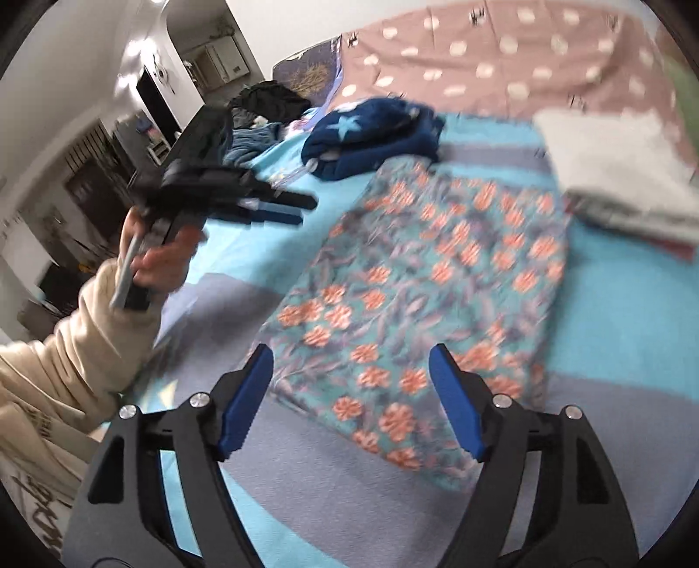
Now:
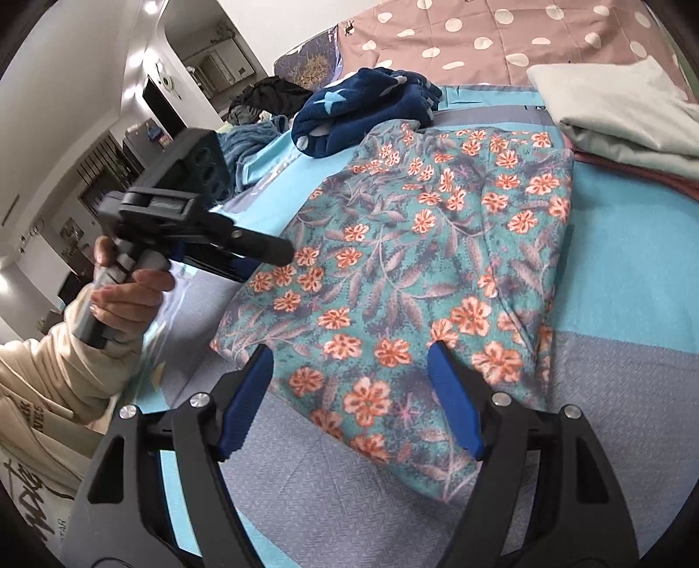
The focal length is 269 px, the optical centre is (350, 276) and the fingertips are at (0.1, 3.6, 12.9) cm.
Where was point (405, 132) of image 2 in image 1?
[418, 173]
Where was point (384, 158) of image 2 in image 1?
[396, 196]
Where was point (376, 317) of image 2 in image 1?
[401, 353]
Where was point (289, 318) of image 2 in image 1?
[322, 352]
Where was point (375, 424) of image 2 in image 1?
[406, 439]
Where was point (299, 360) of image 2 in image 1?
[339, 390]
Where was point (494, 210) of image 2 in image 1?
[502, 268]
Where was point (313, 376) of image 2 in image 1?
[353, 404]
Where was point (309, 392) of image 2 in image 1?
[350, 417]
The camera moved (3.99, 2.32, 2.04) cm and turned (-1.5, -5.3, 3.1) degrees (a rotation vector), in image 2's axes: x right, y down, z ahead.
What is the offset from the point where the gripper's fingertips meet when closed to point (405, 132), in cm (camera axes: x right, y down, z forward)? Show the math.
Match in image 1: (418, 173)
Lens distortion: significant, but it mostly cancels in the depth
Without the rotation = (418, 173) rotated by (1.5, 5.3, -3.1) degrees = (440, 157)
Parallax in x = 440 - 405 = 35 px
Pixels from centre = 440 - 350 = 90 px
Depth = (focal length * move right - pixels from centre * move ahead) / parallax = (269 * 3.99 - 90 * 2.04) / 35 = (1073.31 - 183.6) / 35 = 889.71 / 35 = 25.4 cm
Right of the camera ≈ 5.9 cm
Down from the camera ≈ -15.5 cm
From the fingertips = (right, down, depth) - fingertips = (5.9, -15.5, 25.4) - (0.1, 3.6, 12.9) = (5.8, -19.1, 12.5) cm
Between the fingers? no
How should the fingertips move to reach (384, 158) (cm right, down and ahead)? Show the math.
Match in image 1: (396, 196)
Lens distortion: small
Without the rotation = (396, 196) rotated by (1.5, 5.3, -3.1) degrees = (418, 183)
Parallax in x = 418 - 384 = 34 px
Pixels from centre = 418 - 350 = 68 px
Depth = (focal length * move right - pixels from centre * move ahead) / parallax = (269 * 3.99 - 68 * 2.04) / 34 = (1073.31 - 138.72) / 34 = 934.59 / 34 = 27.5 cm
Right of the camera ≈ 3.7 cm
Down from the camera ≈ -13.0 cm
From the fingertips = (right, down, depth) - fingertips = (3.7, -13.0, 27.5) - (0.1, 3.6, 12.9) = (3.6, -16.6, 14.6) cm
Between the fingers? no
